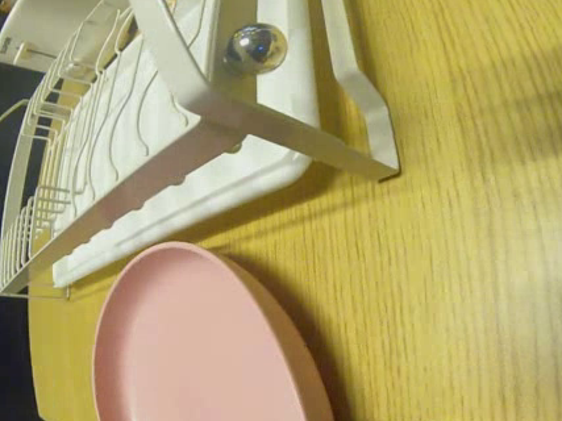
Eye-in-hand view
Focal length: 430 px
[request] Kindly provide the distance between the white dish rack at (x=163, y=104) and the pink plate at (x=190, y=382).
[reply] approx 21.5 centimetres
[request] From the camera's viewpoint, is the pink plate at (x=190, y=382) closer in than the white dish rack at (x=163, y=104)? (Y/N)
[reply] Y
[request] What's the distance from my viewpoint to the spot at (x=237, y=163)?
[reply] That's 22.2 centimetres.
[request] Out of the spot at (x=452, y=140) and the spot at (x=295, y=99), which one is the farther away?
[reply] My answer is the spot at (x=295, y=99).
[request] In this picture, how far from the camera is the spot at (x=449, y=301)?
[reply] Looks like 14.2 centimetres.
